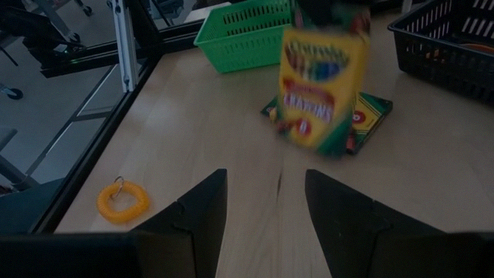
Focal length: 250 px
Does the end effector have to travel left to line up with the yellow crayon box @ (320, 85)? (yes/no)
no
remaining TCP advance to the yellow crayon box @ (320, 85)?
4.2in
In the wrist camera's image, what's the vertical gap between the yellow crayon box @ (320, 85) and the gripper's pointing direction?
1.0in up
